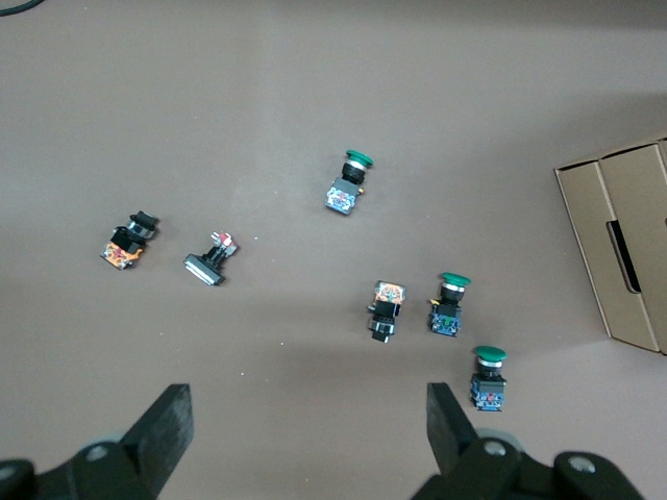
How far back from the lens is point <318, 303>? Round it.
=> Maybe 21 inches.
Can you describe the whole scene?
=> Several small dark objects, some with green round tops and some with orange or silver parts, are scattered on a plain grey surface. Part of a brown cardboard box with a slot shows at the right. Two dark gripper fingers reach in from the bottom edge.
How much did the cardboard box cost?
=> The photo doesn't show what the box cost, so I can't tell.
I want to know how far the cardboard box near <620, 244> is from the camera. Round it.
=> Depth: 18 inches.
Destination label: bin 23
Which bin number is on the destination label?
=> Bin 23
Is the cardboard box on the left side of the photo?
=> No, the cardboard box is on the right side.
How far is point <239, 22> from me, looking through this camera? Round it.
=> I'd say 21 inches.
